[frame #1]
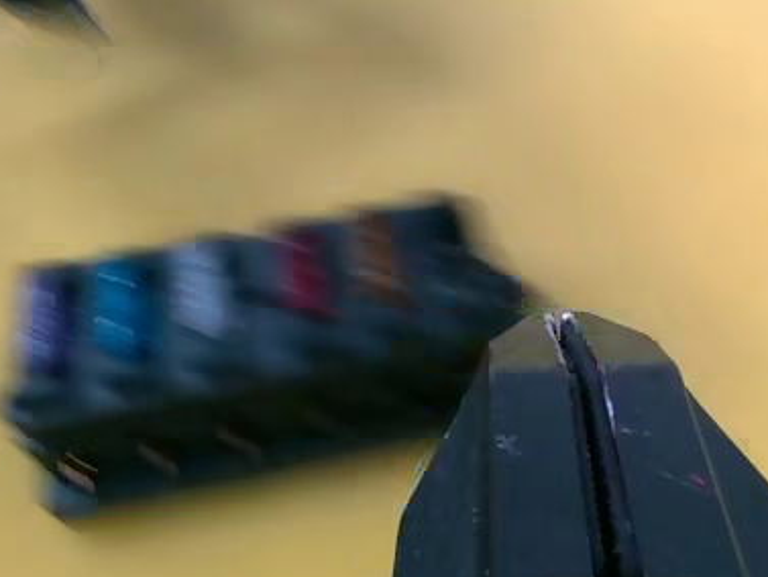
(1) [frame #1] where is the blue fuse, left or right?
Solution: left
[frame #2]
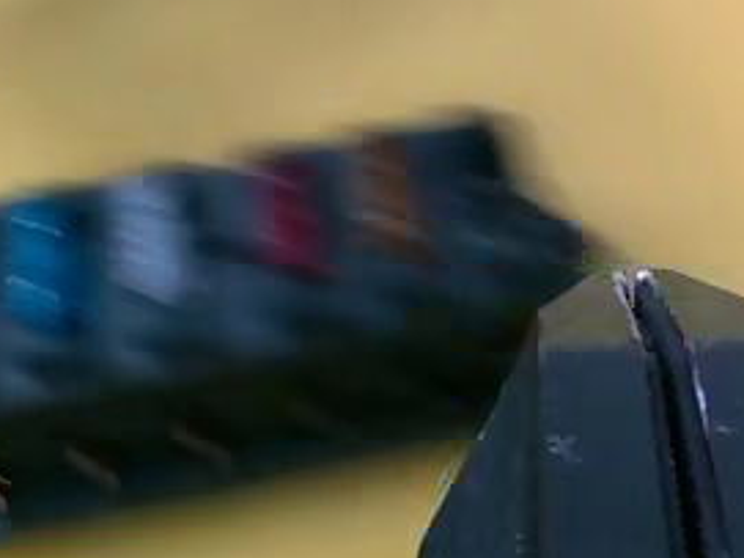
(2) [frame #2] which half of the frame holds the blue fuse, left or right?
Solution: left
